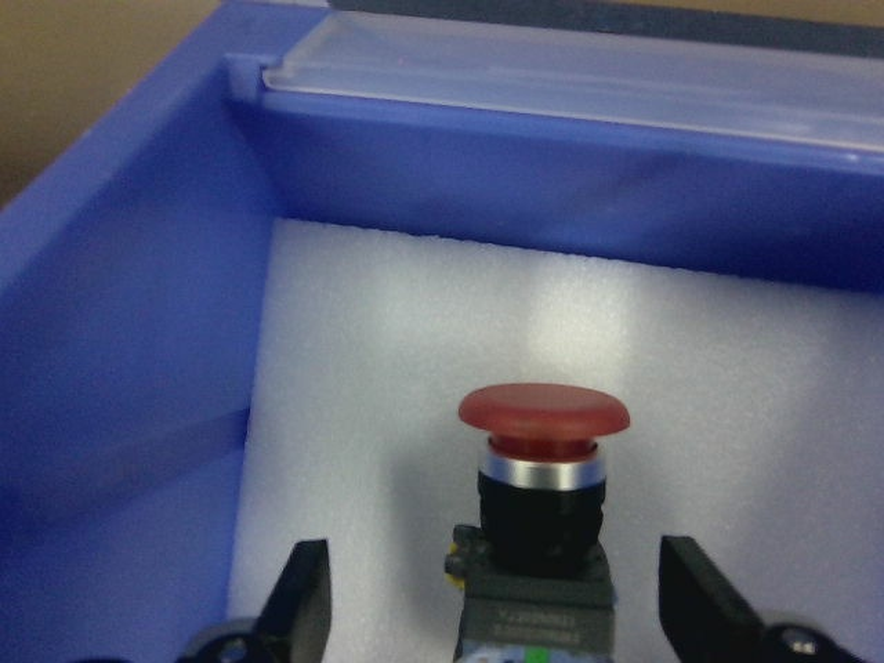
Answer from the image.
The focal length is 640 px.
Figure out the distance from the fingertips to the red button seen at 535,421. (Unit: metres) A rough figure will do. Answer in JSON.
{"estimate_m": 0.04}

